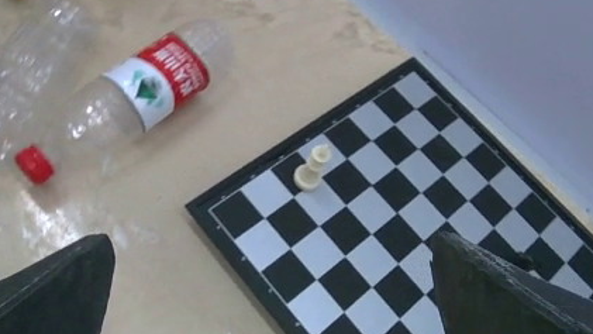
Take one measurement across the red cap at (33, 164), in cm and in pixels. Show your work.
True span ~ 3.1 cm
Opposite edges: (23, 150), (46, 180)
Apparent span = sqrt((46 - 23)**2 + (180 - 150)**2) = 38 px
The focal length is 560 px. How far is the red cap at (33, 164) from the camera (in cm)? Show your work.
Distance = focal length * true span / apparent span = 560 * 3.1 / 38 = 45.7 cm
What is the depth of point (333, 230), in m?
0.506
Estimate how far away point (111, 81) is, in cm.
48.6
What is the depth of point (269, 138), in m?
0.561
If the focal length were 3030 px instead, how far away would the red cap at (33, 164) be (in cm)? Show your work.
Distance = focal length * true span / apparent span = 3030 * 3.1 / 38 = 247.2 cm
